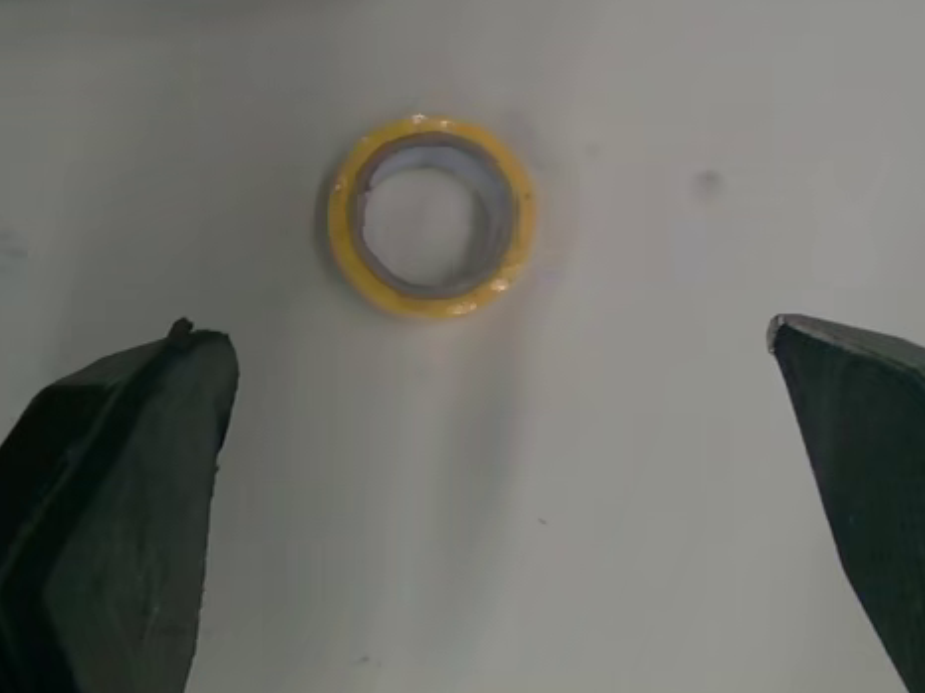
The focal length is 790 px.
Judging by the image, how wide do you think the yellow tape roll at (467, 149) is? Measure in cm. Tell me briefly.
roughly 4.8 centimetres
